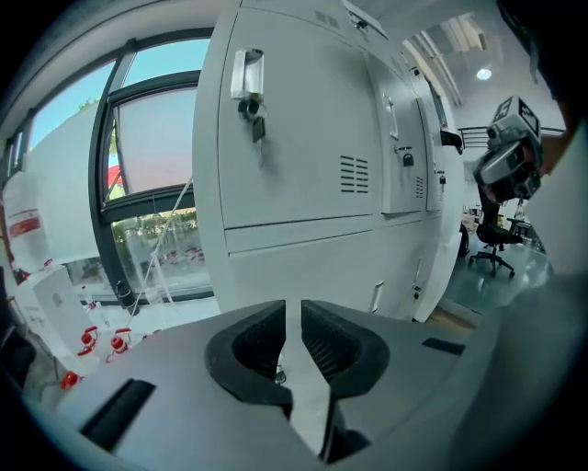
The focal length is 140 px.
estimated depth of point (x=368, y=303): 32 cm.
distance from point (x=290, y=345) to point (x=201, y=163): 35 cm.
point (x=267, y=195) observed depth: 17 cm.
camera-nearest of point (x=290, y=345) and point (x=227, y=212): Point (x=227, y=212).
point (x=377, y=182) camera range: 24 cm.
true distance point (x=267, y=195) to point (x=227, y=212): 5 cm.
distance camera to point (x=201, y=163): 13 cm.
point (x=298, y=339) range from camera: 25 cm.
